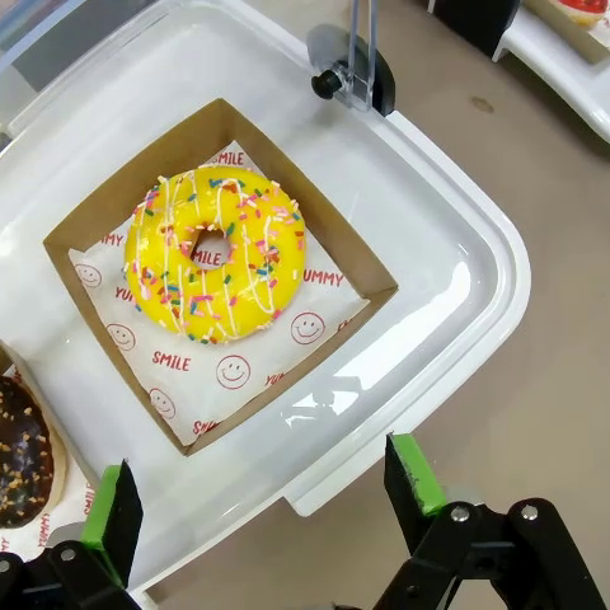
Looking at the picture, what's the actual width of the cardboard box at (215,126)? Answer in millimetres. 135 mm
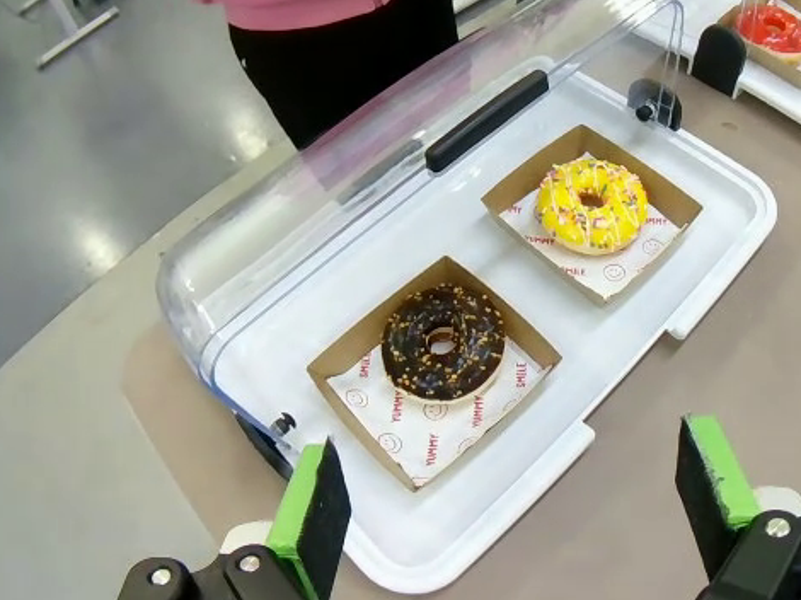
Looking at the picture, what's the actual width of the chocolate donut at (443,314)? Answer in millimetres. 93 mm
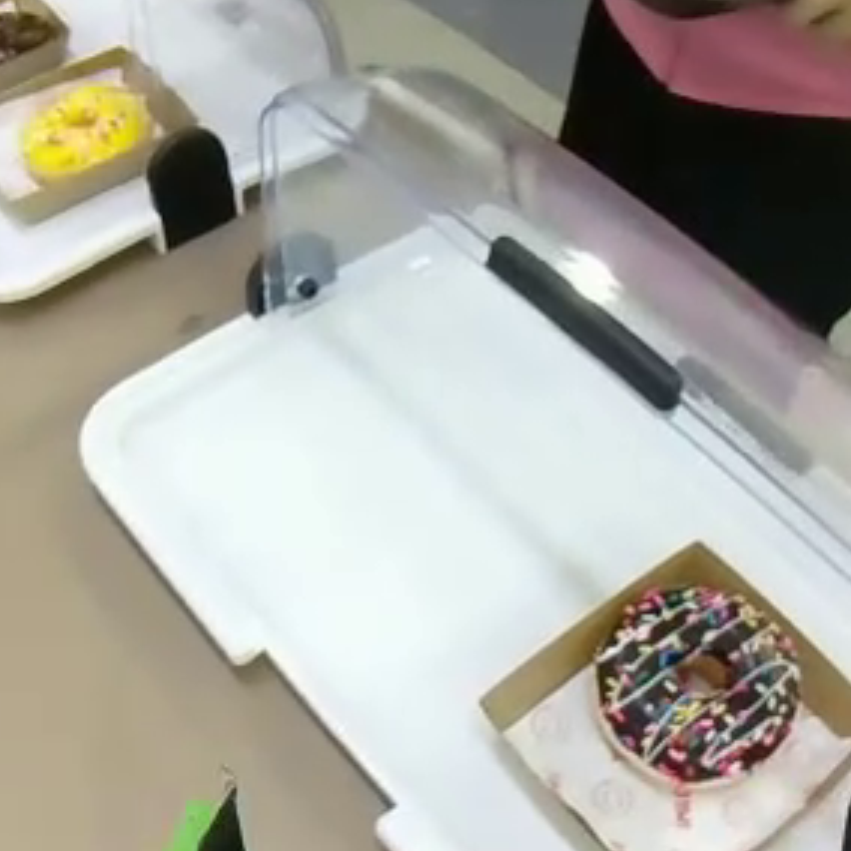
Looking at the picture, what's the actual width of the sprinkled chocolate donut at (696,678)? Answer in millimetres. 94 mm
